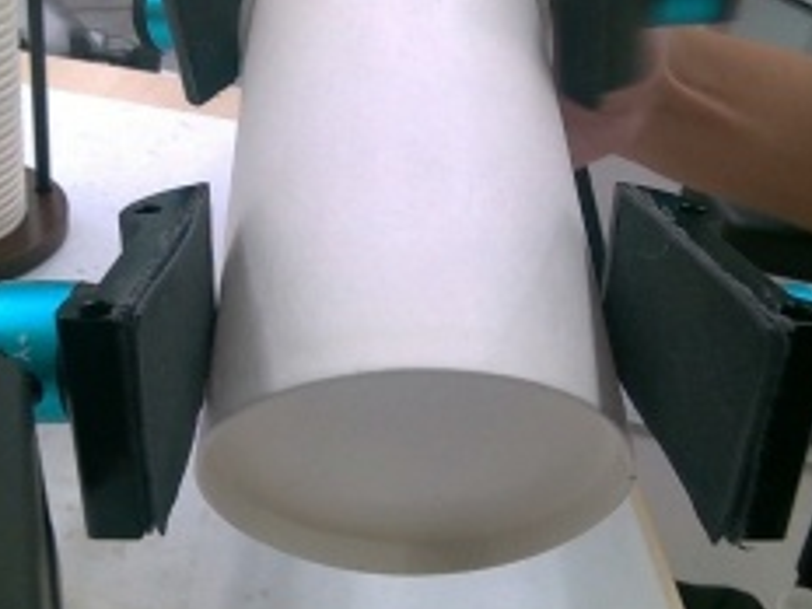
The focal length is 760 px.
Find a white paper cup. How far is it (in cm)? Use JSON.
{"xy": [411, 446], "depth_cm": 8.7}
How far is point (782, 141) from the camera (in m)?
0.319
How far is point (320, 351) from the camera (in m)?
0.081
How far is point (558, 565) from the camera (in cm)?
23.1
